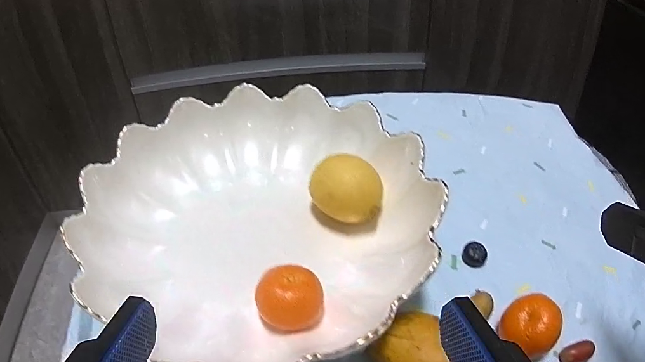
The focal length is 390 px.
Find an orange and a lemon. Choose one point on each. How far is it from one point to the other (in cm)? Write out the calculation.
Orange: pixel (289, 291), depth ≈ 24.1 cm
Lemon: pixel (346, 188), depth ≈ 29.3 cm
Difference across the image ≈ 7.8 cm
Depth difference = 29.3 - 24.1 = 5.2 cm
Distance = sqrt(difference across the image^2 + depth difference^2) = sqrt(7.8^2 + 5.2^2) = 9.4 cm
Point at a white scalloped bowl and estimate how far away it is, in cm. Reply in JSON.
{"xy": [201, 200], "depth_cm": 35.7}
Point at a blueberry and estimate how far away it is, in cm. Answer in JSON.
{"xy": [473, 254], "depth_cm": 29.1}
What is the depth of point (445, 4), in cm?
62.5
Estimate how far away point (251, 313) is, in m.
0.27
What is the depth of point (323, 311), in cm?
26.5
